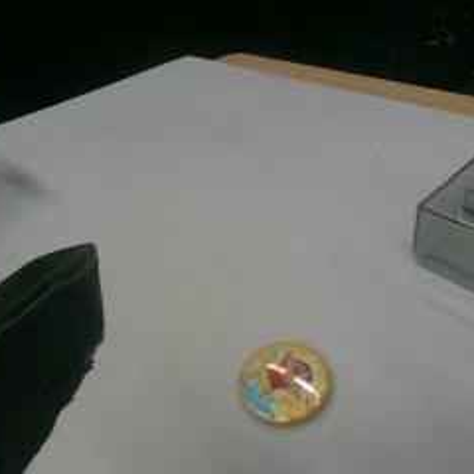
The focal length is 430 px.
the round badge how wide
Tell me briefly.
The physical width of the round badge comes out to 4 centimeters.
From this vantage point, how far off is the round badge? Tell me briefly.
The estimated depth of the round badge from the camera is 21 centimeters.
